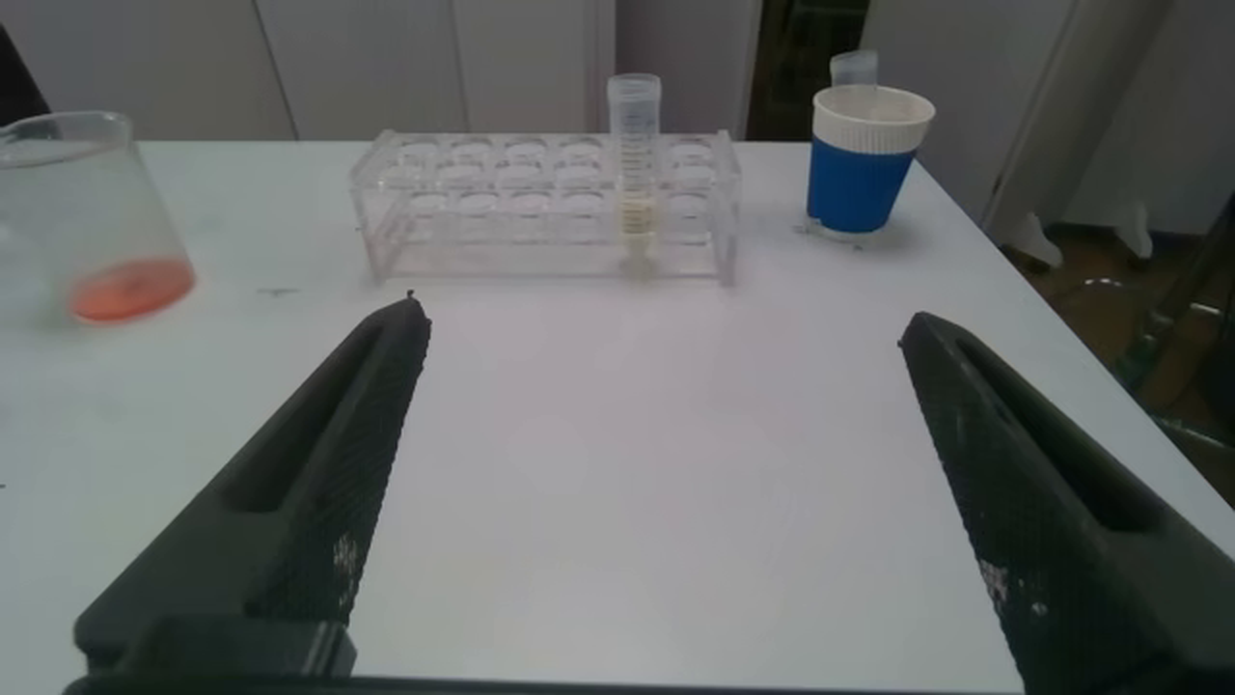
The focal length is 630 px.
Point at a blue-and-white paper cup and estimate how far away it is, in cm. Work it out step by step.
Location: (884, 143)
Opposite edges: (865, 232), (876, 87)
Size in pixels = √((876 - 865)² + (232 - 87)²) = 145 px
Physical size ≈ 10.0 cm
Depth = focal length · physical size / size in pixels = 630 · 10.0 / 145 = 43.4 cm
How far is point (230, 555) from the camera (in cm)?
6.9
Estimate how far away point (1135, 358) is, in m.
0.998
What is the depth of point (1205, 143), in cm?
161.2
